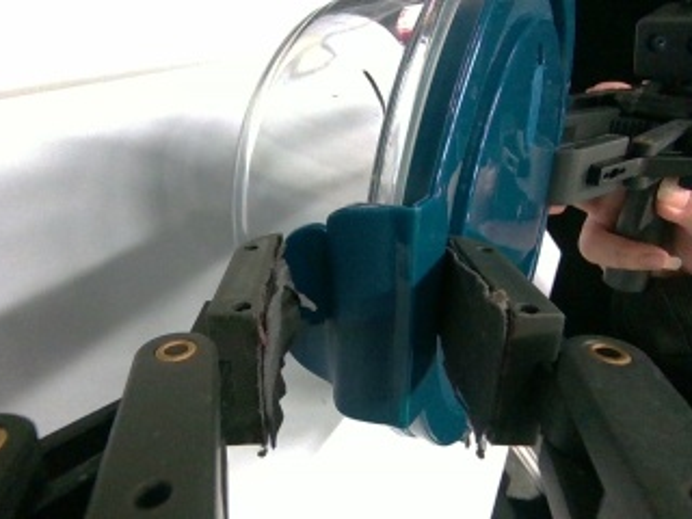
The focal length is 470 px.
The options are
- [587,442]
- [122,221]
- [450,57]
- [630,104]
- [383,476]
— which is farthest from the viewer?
[630,104]

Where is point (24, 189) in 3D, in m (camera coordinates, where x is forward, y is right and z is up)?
(0.154, -0.110, 0.024)

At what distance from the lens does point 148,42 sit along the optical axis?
0.675 ft

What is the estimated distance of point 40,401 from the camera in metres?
0.131

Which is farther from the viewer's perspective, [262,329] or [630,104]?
[630,104]

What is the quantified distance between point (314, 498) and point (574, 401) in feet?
0.464

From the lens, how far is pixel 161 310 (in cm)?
16.9

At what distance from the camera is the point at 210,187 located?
0.697 ft

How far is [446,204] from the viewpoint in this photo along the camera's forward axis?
3.93 inches

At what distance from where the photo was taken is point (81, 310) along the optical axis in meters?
0.150

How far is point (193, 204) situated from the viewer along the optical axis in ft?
0.659

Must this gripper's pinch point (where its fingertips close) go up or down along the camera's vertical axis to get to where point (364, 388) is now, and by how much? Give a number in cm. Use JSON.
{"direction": "down", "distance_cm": 2.0}

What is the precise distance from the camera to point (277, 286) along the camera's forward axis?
0.299 feet

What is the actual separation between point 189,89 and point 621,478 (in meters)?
0.236

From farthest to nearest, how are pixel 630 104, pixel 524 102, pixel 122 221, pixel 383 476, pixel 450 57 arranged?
pixel 630 104 > pixel 383 476 > pixel 122 221 > pixel 524 102 > pixel 450 57

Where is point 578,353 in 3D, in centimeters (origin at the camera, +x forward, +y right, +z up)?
(6.9, 3.3, -1.3)

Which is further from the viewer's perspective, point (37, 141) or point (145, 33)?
point (145, 33)

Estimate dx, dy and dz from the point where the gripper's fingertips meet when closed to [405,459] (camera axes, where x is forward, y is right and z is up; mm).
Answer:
(105, 24, -85)

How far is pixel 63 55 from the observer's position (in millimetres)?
172

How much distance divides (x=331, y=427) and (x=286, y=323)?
120 mm

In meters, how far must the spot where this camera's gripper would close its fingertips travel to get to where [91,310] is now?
0.097

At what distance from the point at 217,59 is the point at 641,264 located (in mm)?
263

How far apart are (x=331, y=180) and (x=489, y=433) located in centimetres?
21.0

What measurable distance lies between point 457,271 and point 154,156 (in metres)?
0.155

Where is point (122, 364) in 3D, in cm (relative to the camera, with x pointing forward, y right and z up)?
(15.1, -7.4, -3.5)

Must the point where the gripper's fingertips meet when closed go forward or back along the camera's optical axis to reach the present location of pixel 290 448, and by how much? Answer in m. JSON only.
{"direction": "forward", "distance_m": 0.067}

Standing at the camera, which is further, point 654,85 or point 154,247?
point 654,85
